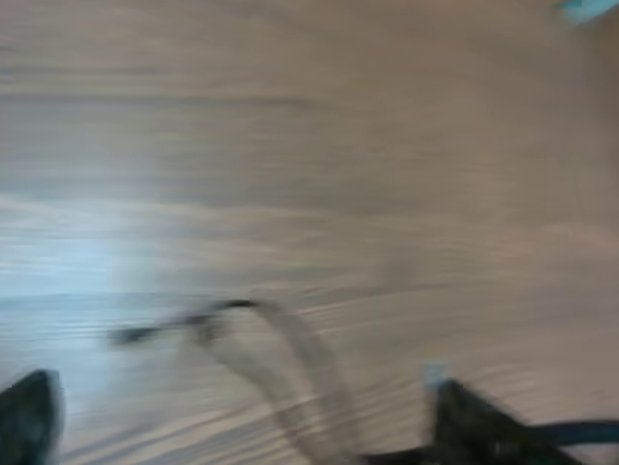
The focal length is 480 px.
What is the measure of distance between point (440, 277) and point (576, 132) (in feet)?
1.356

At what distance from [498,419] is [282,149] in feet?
1.304

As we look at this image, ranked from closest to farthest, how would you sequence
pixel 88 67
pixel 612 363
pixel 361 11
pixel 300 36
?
pixel 88 67
pixel 300 36
pixel 361 11
pixel 612 363

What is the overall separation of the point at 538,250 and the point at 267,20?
436 mm

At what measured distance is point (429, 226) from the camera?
0.544 m

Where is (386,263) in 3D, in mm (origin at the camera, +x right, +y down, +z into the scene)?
(75, 31, 496)

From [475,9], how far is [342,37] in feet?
0.924

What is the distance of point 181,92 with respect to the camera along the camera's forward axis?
0.410 metres

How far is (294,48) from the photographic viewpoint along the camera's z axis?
49.8cm

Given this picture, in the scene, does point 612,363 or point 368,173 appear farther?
point 612,363

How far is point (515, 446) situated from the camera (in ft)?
0.239

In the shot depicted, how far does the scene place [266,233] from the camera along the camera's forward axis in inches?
16.69

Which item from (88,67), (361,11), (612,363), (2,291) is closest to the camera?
(2,291)

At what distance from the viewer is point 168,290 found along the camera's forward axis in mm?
362

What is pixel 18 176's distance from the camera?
319 millimetres

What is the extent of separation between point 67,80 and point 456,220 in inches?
16.86

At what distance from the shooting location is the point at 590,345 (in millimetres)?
657

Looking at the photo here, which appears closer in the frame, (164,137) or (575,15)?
(164,137)

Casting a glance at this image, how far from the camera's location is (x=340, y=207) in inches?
18.89

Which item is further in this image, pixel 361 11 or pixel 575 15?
pixel 575 15

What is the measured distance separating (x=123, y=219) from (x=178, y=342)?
10.3 centimetres

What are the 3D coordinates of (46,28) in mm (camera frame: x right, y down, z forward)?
(-206, -161, 355)

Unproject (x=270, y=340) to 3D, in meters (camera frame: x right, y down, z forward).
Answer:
(-0.033, 0.090, 0.402)
